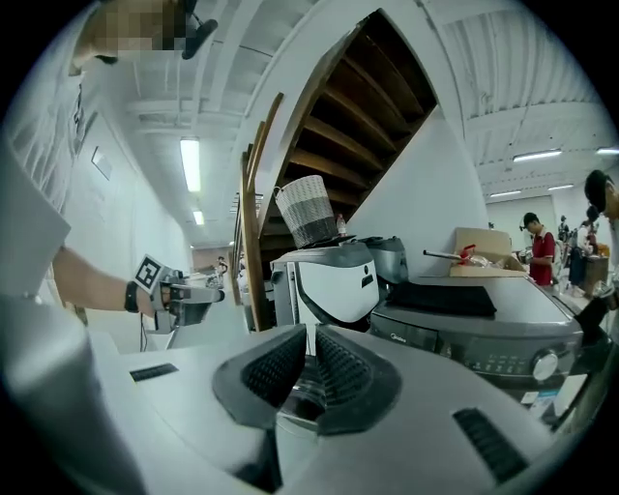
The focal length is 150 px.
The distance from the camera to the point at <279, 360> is 3.1 in.
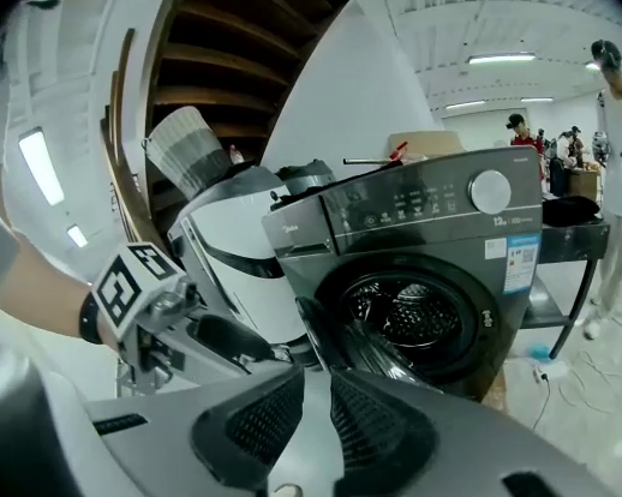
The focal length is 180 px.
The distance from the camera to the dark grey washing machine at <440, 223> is 10.3 in.
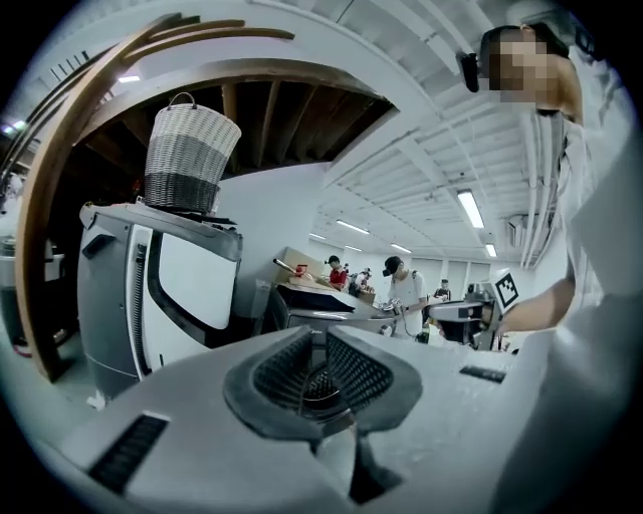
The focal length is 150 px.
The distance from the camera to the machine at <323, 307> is 25.1 in.
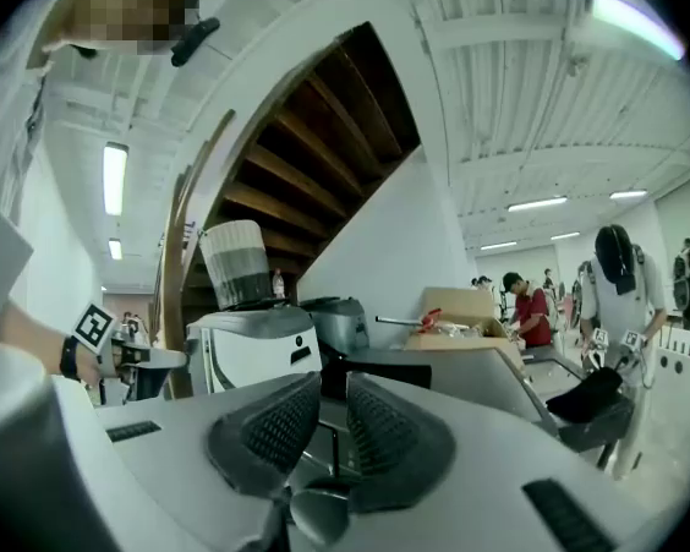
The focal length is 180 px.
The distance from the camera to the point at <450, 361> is 21.2 in.
